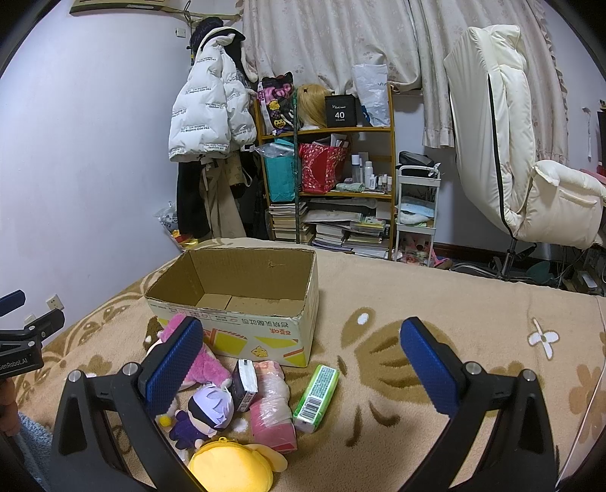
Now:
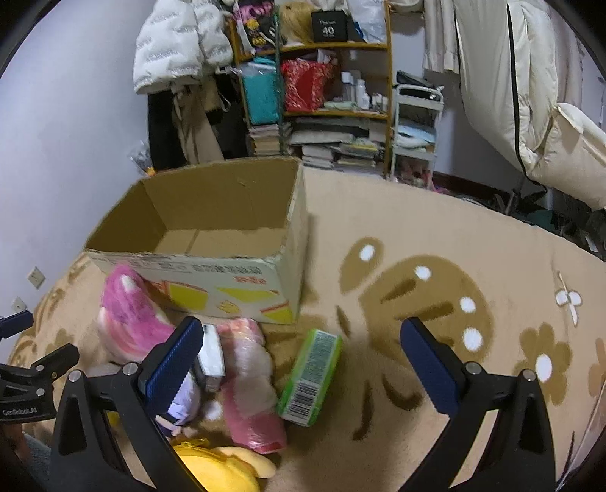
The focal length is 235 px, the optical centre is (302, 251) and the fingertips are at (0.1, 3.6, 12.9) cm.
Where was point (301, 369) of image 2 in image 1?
[310, 389]
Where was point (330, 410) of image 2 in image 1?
[329, 425]
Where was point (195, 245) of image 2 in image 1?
[229, 307]
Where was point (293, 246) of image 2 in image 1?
[308, 312]
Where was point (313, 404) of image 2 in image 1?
[317, 411]
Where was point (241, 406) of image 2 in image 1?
[265, 417]
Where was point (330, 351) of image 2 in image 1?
[331, 378]
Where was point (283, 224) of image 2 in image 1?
[302, 298]
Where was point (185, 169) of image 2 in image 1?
[226, 248]
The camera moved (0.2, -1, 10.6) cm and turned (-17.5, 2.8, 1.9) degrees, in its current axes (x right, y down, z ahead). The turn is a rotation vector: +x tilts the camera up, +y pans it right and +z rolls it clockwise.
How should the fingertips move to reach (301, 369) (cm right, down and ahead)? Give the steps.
Match in image 1: (310, 389)
Lens distortion: too large to triangulate
Estimated depth ≈ 15.8 cm
Right of the camera ≈ 0.0 cm
Down from the camera ≈ 8.8 cm
Offset = (right, down, depth) − fingertips = (0.0, 8.8, 15.8) − (0.1, 3.6, 12.9) = (-0.1, 5.2, 2.9) cm
Is that point where the fingertips would close? no
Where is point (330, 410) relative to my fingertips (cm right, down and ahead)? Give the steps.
Match in image 1: (329, 425)
Lens distortion: too large to triangulate
Estimated depth ≈ 17.3 cm
Right of the camera ≈ 2.5 cm
Down from the camera ≈ 14.3 cm
Offset = (right, down, depth) − fingertips = (2.5, 14.3, 17.3) − (0.1, 3.6, 12.9) = (2.4, 10.7, 4.4) cm
Is that point where the fingertips would close? no
